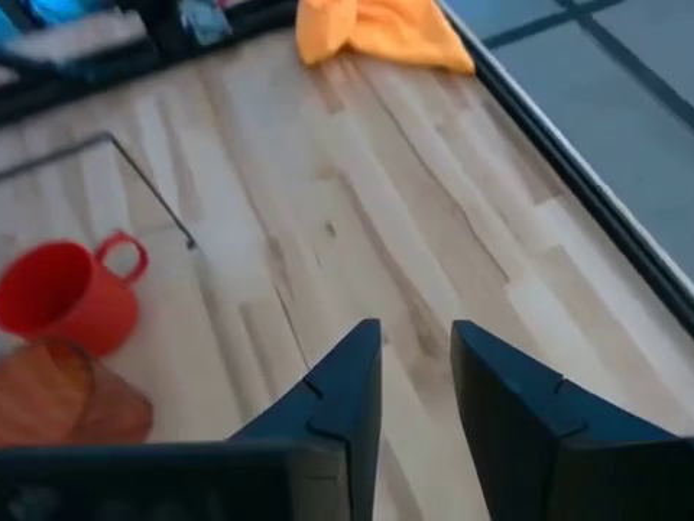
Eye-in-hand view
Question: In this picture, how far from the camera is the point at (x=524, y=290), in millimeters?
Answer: Approx. 494mm.

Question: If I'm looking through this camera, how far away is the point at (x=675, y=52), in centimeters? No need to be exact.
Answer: Approx. 176cm.

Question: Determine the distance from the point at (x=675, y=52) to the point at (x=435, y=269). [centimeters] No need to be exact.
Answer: Approx. 193cm.

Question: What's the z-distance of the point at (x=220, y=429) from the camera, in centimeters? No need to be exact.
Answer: Approx. 47cm.

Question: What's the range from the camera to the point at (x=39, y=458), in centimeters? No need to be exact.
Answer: Approx. 4cm.

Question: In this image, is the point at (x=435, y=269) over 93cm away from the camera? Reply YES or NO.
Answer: NO.

